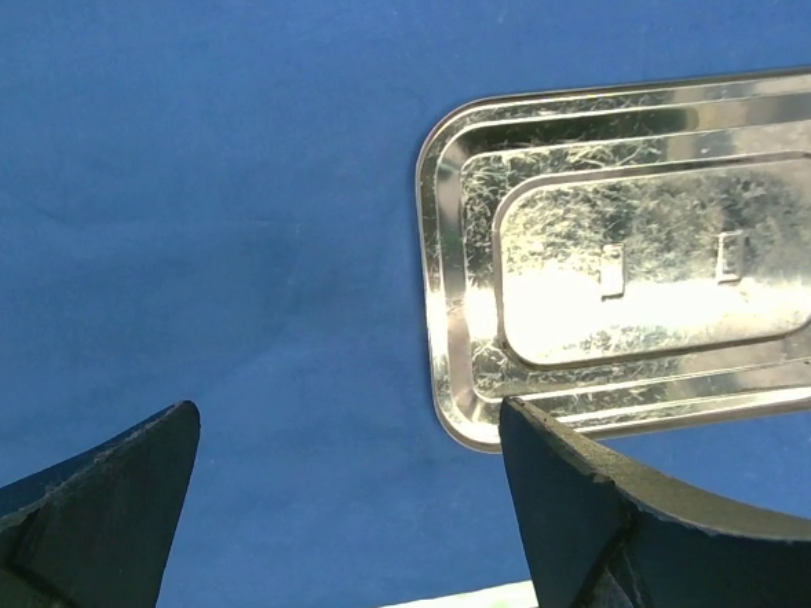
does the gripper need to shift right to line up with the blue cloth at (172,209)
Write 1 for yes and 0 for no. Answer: 0
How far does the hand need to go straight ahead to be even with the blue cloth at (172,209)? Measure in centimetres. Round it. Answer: approximately 11 cm
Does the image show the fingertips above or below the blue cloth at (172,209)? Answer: below
